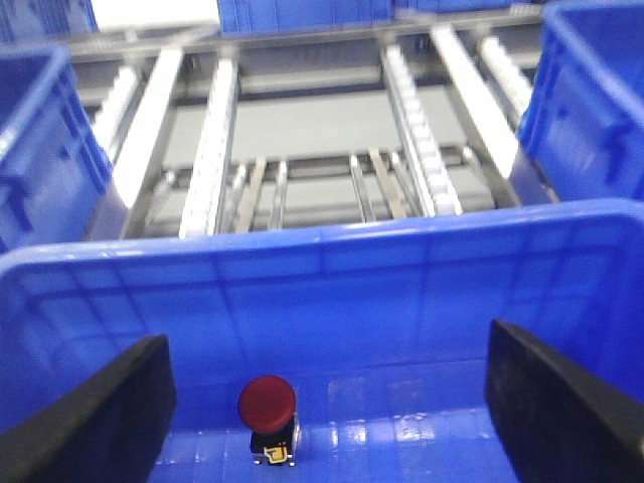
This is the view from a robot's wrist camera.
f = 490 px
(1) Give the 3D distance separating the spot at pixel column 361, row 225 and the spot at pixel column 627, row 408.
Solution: 25.0 cm
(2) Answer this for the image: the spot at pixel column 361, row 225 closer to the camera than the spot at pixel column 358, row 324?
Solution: Yes
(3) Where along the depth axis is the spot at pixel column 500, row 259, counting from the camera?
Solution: 33.8 cm
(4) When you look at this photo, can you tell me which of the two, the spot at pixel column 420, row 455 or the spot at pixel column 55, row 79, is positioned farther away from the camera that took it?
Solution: The spot at pixel column 55, row 79
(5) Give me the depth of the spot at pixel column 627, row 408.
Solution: 7.8 cm
